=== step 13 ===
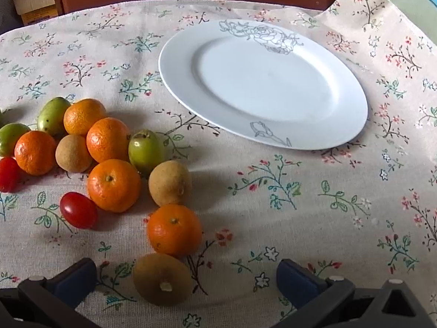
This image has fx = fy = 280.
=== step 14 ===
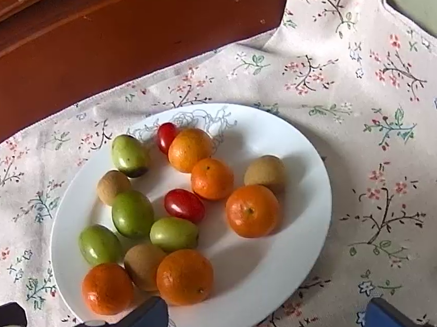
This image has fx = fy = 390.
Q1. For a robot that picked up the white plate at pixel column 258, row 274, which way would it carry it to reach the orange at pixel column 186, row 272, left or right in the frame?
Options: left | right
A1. left

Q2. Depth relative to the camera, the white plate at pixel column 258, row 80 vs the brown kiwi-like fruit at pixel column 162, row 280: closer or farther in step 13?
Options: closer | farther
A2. farther

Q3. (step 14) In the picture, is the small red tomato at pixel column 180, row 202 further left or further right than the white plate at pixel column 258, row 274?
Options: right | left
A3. left

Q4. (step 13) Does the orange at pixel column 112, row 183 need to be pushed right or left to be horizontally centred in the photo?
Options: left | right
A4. right

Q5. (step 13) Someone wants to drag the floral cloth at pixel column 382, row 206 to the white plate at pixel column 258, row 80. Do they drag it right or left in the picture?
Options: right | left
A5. left

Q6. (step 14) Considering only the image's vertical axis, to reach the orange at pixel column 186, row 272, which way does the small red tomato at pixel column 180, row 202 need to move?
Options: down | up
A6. down

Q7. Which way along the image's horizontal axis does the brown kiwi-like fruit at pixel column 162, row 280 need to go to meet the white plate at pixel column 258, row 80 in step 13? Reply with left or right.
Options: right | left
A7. right

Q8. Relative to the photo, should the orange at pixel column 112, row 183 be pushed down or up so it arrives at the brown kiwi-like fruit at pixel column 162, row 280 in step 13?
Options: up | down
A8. down

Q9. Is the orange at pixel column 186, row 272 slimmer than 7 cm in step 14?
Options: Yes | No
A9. Yes

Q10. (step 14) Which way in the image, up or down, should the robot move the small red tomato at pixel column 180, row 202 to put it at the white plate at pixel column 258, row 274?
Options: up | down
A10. down

